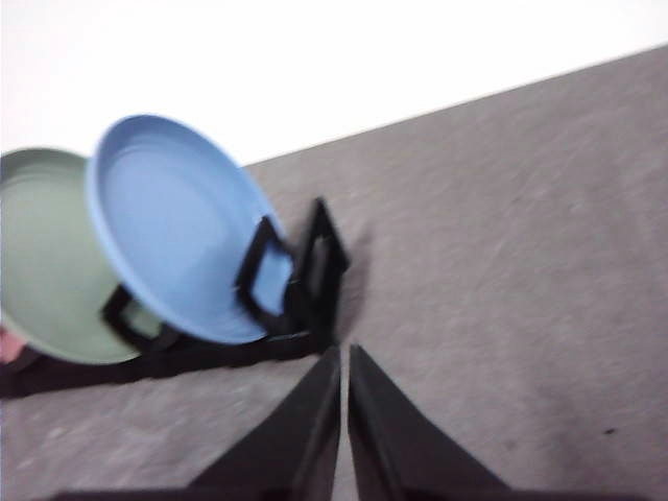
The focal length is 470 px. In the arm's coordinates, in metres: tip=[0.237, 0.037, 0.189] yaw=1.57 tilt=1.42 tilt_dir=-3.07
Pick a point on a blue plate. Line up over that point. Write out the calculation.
Blue plate: pixel (179, 223)
Where the gripper would land: below the image
Gap right in the image ~ -0.159 m
Gap up in the image ~ 0.249 m
Image right, in the arm's axes = (cos(yaw), sin(yaw)) = (cos(1.57), sin(1.57)) = (0.001, 1.000)
Image up, in the arm's axes = (-sin(yaw), cos(yaw)) = (-1.000, 0.001)
Move = gap right * image right + gap up * image up = -0.159 * (0.001, 1.000) + 0.249 * (-1.000, 0.001) = (-0.249, -0.159) m
Goal = tip + move = (0.237, 0.037) + (-0.249, -0.159) = (-0.012, -0.122) m
Length of the move = sqrt((-0.249)**2 + (-0.159)**2) = 0.295 m
Lined up already (within 0.02 m)? 0.295 >= 0.02, so no
